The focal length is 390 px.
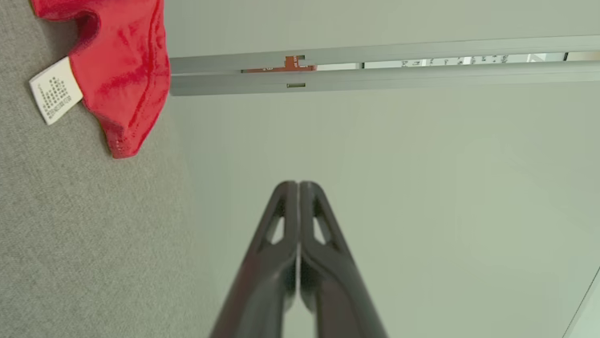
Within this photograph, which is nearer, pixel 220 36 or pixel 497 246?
pixel 220 36

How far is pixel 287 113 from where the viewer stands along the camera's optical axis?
77.3cm

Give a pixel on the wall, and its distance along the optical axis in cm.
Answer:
(454, 218), 88.9 cm

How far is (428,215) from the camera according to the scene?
888 millimetres

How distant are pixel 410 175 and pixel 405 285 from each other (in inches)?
13.19

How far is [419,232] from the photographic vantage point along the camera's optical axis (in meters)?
0.915

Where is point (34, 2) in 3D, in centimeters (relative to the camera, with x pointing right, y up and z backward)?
(-13.8, 8.7, -19.5)

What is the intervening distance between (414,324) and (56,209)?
1.067 metres

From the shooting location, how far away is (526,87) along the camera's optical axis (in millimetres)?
723

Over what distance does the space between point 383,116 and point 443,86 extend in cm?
12.0

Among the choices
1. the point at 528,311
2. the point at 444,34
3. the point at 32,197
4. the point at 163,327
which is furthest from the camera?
the point at 528,311

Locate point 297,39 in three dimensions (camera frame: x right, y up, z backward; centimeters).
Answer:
(-0.4, 22.9, -69.3)

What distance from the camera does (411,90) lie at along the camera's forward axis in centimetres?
73.7

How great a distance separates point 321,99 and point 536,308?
806mm

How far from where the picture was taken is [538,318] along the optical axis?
104.0cm

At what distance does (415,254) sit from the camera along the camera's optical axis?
951 mm

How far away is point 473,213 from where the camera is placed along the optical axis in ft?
2.883

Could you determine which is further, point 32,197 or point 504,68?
point 504,68
